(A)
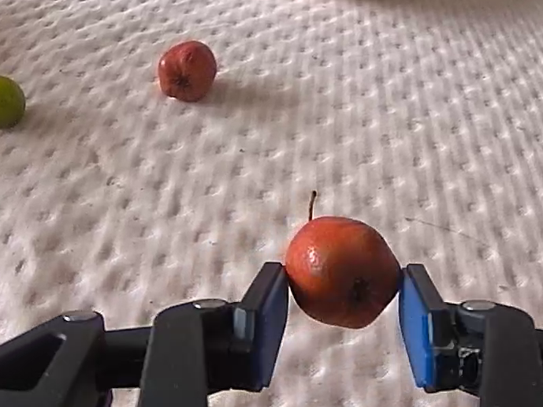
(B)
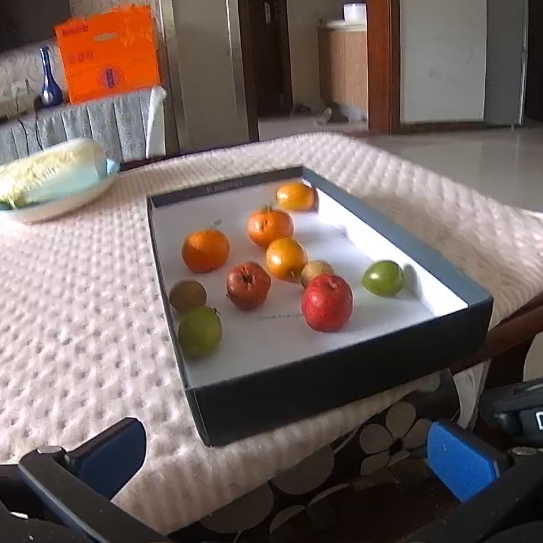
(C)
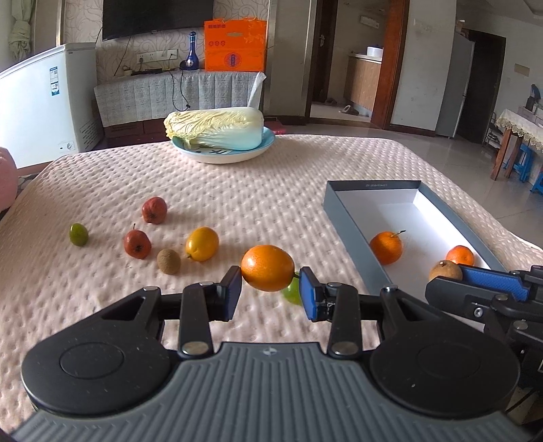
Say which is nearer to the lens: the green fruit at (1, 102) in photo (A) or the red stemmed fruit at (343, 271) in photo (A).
The red stemmed fruit.
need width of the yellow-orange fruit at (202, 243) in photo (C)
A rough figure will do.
3 centimetres.
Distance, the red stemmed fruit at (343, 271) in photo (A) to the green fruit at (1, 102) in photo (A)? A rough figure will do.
24 centimetres.
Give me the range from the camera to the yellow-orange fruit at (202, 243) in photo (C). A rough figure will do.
25 centimetres.
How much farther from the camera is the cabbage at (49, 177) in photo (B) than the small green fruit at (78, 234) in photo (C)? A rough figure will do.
28 centimetres.
